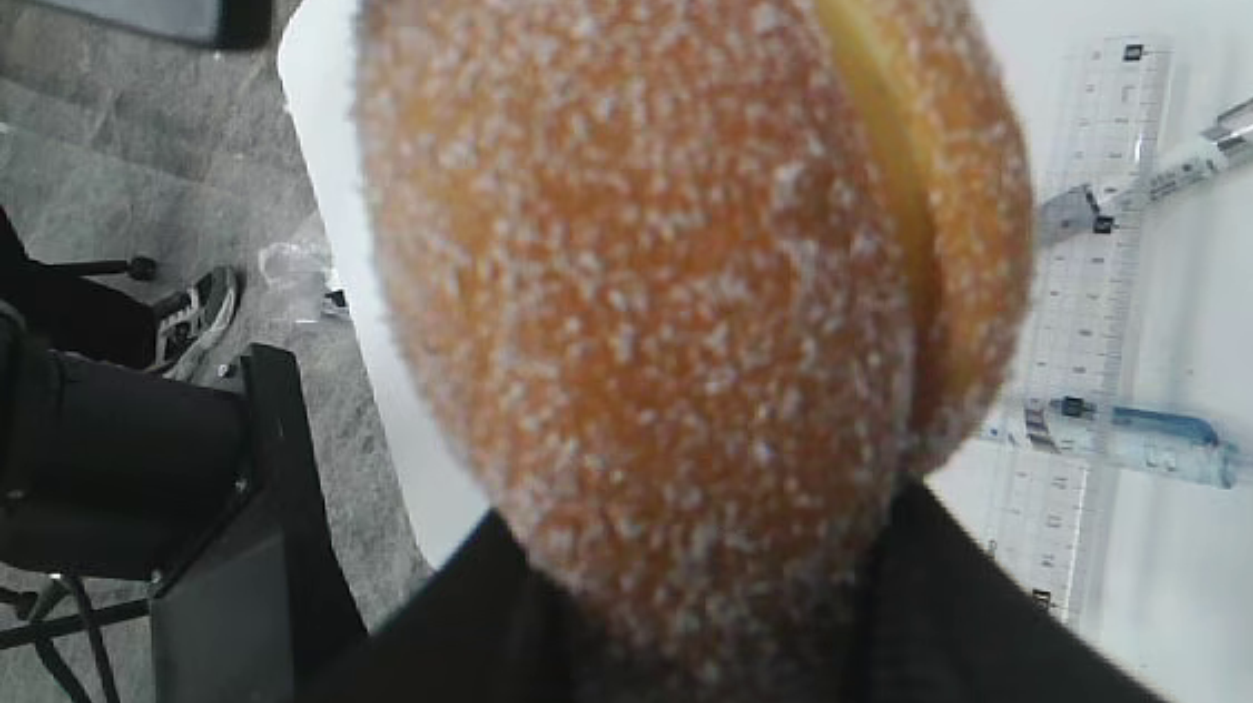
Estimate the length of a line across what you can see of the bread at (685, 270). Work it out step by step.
Actual size ≈ 5.3 cm
Opposite edges: (381, 270), (1027, 270)
Apparent size = 1027 - 381 = 646 px
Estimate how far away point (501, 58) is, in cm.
7.9
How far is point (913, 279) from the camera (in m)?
0.089
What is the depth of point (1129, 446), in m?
0.278
